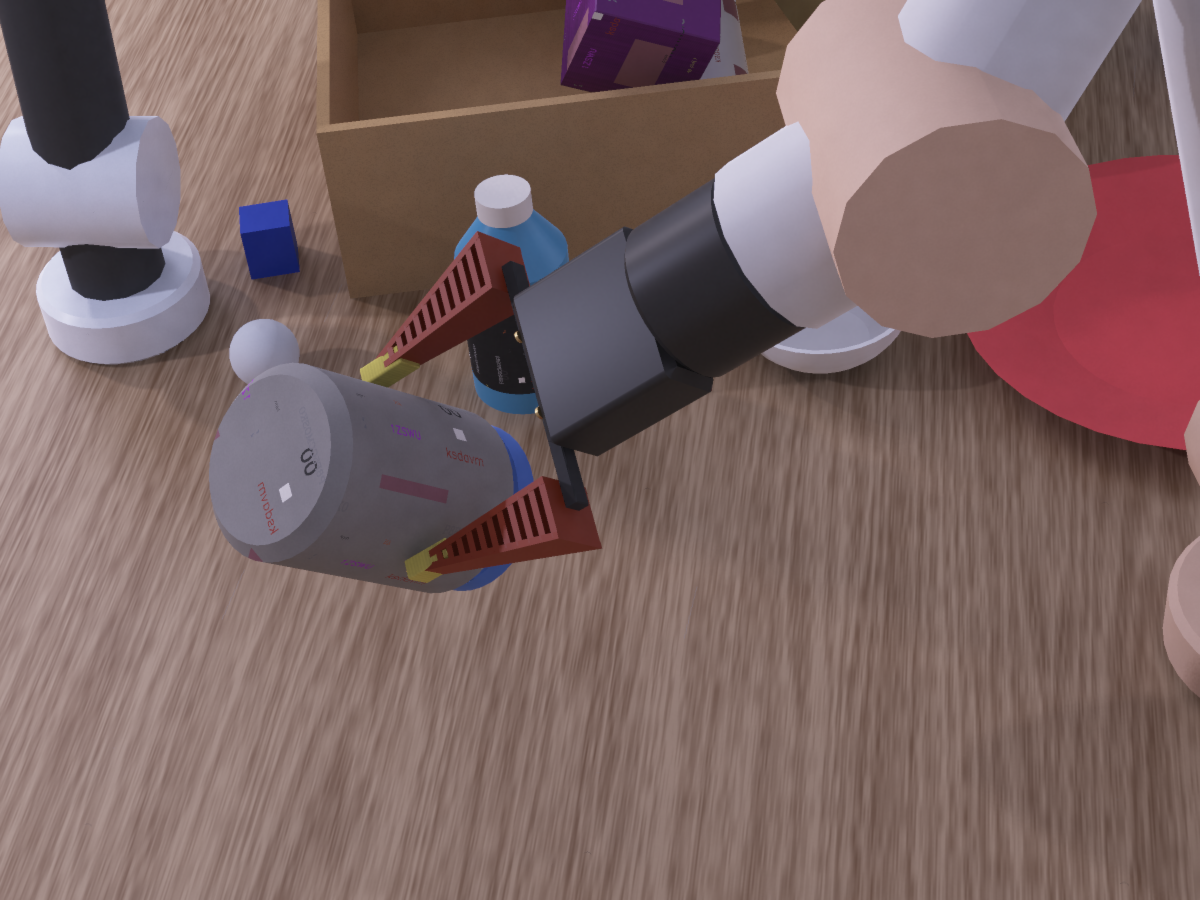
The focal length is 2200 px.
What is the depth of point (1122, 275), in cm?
127.2
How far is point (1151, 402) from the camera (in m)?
1.190
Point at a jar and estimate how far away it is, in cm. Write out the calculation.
Position in the image: (355, 476)
Endpoints: (342, 576), (392, 389)
Size in the image = sqrt((392 - 342)^2 + (576 - 389)^2) = 194 px
Actual size: about 7.8 cm
Depth = focal length * actual size / size in the image = 2200 * 7.8 / 194 = 88.5 cm
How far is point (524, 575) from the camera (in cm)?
114.1
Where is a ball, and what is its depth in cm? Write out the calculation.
Position in the image: (262, 348)
Endpoints: (230, 360), (292, 334)
Size in the image = sqrt((292 - 230)^2 + (360 - 334)^2) = 67 px
Actual size: about 3.8 cm
Depth = focal length * actual size / size in the image = 2200 * 3.8 / 67 = 124.8 cm
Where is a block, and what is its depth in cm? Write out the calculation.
Position in the image: (269, 239)
Endpoints: (263, 203), (274, 275)
Size in the image = sqrt((274 - 263)^2 + (275 - 203)^2) = 73 px
Actual size: about 4.4 cm
Depth = focal length * actual size / size in the image = 2200 * 4.4 / 73 = 132.6 cm
